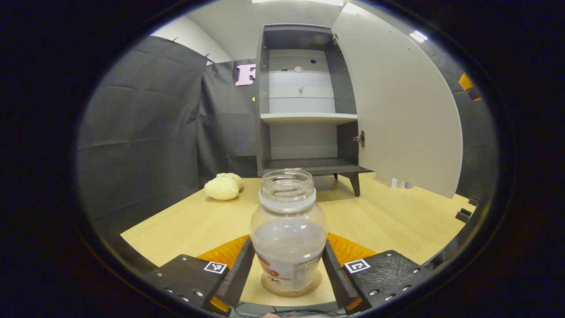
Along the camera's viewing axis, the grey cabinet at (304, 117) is 0.469 metres out.
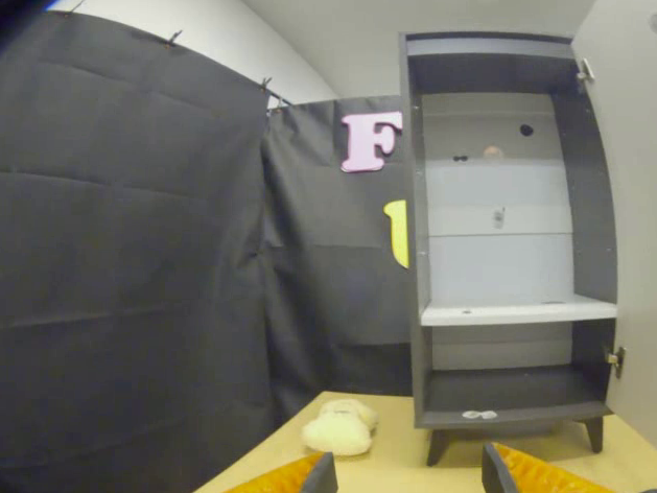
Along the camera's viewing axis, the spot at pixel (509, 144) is 0.780 metres out.
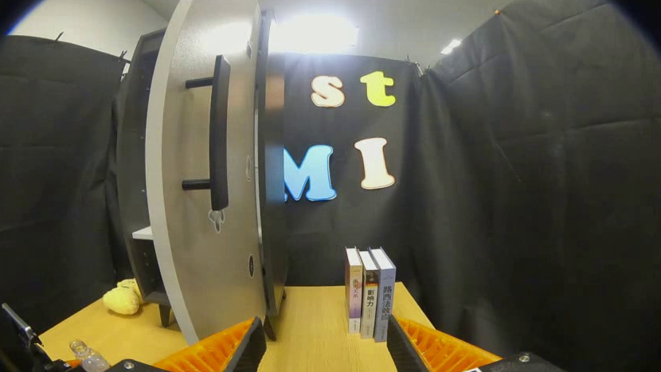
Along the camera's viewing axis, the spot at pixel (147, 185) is 0.136 metres out.
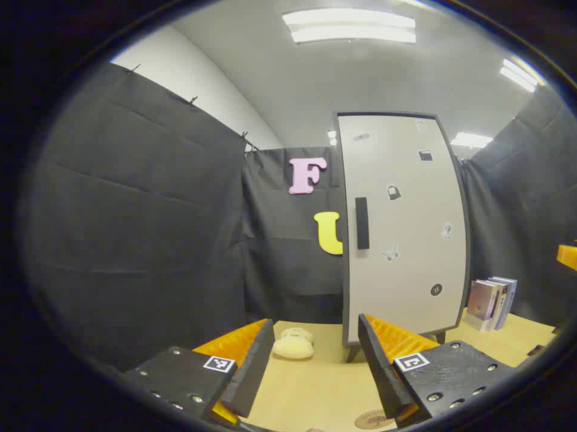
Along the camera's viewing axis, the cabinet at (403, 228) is 0.482 metres out.
